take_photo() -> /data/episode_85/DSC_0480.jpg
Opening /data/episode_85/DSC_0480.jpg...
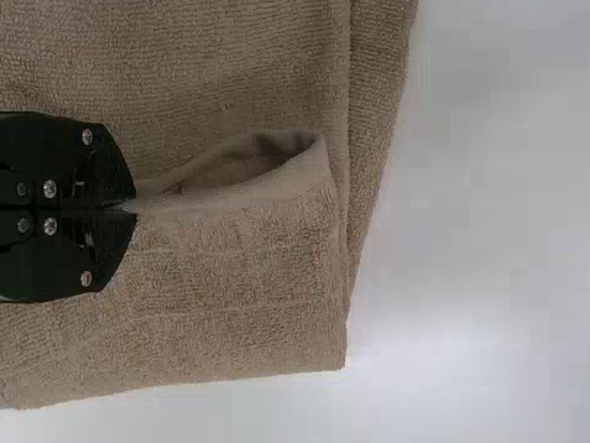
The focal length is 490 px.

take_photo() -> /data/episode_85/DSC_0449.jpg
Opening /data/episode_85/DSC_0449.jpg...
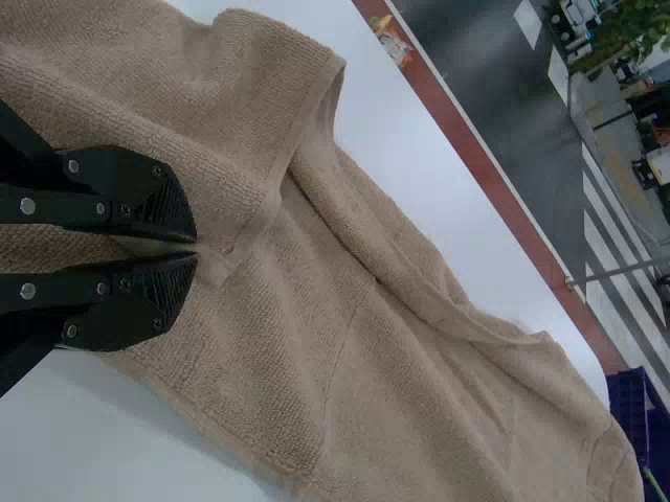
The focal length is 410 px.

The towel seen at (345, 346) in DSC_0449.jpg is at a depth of 25.1 cm.
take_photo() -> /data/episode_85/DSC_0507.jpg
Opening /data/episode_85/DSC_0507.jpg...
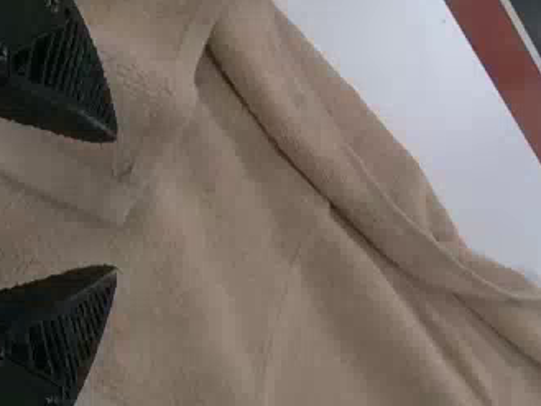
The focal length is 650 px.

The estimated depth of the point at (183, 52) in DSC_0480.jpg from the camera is 22.3 cm.
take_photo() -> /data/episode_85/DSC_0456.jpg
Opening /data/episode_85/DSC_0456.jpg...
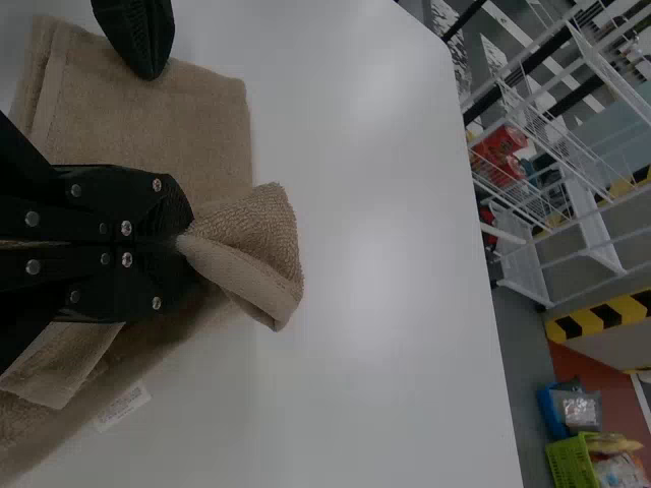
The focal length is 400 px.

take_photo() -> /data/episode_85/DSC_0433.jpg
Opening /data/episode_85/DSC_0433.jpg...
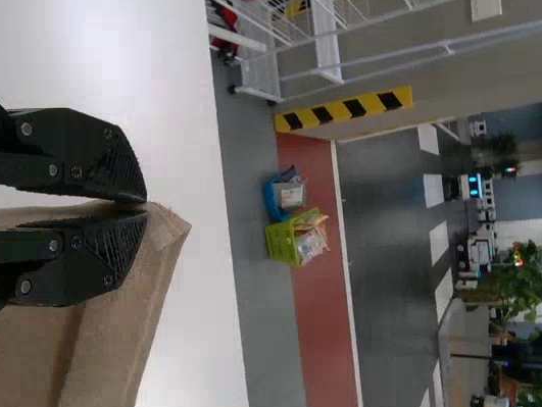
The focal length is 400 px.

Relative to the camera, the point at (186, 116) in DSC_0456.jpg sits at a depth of 35.1 cm.
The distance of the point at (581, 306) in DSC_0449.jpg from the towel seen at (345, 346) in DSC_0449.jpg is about 353.2 cm.
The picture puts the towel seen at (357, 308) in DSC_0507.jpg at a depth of 30.0 cm.
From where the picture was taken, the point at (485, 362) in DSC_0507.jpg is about 38.3 cm away.
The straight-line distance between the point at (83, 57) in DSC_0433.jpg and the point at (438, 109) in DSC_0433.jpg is 216.3 cm.
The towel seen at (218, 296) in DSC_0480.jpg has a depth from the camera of 24.4 cm.
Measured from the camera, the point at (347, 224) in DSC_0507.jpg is 32.2 cm away.
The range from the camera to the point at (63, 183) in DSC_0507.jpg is 22.9 cm.
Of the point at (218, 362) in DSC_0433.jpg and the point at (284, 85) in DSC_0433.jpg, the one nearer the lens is the point at (218, 362) in DSC_0433.jpg.
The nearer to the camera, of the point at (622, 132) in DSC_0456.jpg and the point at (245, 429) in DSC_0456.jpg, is the point at (245, 429) in DSC_0456.jpg.
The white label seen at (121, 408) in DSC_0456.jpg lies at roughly 24.3 cm from the camera.
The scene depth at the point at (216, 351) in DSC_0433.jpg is 56.4 cm.
